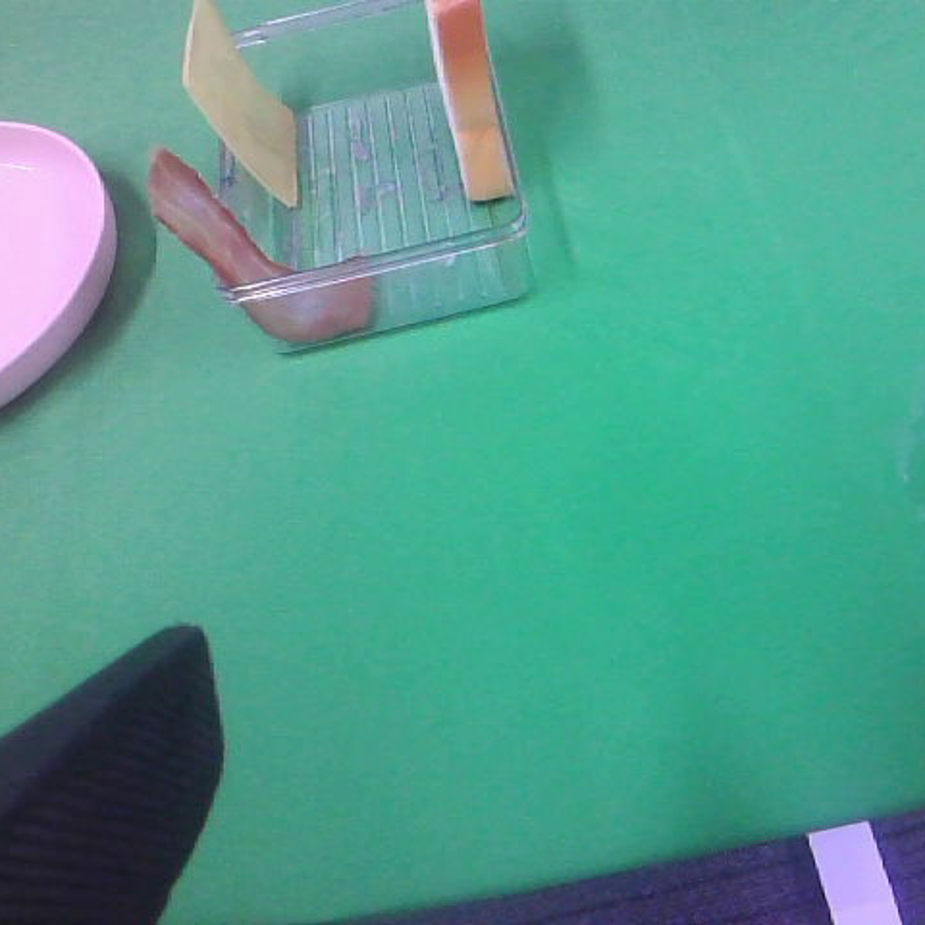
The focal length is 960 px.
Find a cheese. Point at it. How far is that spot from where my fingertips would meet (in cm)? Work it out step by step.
Where the fingertips would meet: at (566, 679), depth ~ 12.0 cm
Cheese: at (459, 39), depth ~ 39.0 cm
Forward = object depth - fingertip depth = 39.0 - 12.0 = 27.0 cm
Right of the fingertips ~ -4.3 cm
Down from the fingertips ~ -18.8 cm
Straight-line distance = sqrt(forward**2 + right**2 + down**2) = sqrt(27.0**2 + (-4.3)**2 + (-18.8)**2) = 33.2 cm
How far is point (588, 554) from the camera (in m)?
0.359
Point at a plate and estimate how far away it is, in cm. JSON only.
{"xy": [31, 212], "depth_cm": 49.9}
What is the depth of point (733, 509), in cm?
36.1
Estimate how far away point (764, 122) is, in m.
0.475
